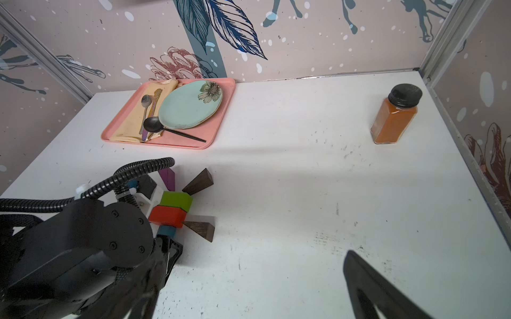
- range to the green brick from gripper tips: 11.8in
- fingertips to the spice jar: Right by 9.4in, then up by 0.8in, then forward by 9.5in
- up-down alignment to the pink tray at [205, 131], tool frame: Down by 2.6in
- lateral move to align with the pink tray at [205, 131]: Left by 5.4in
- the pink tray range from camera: 19.0in
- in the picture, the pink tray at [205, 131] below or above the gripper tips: Above
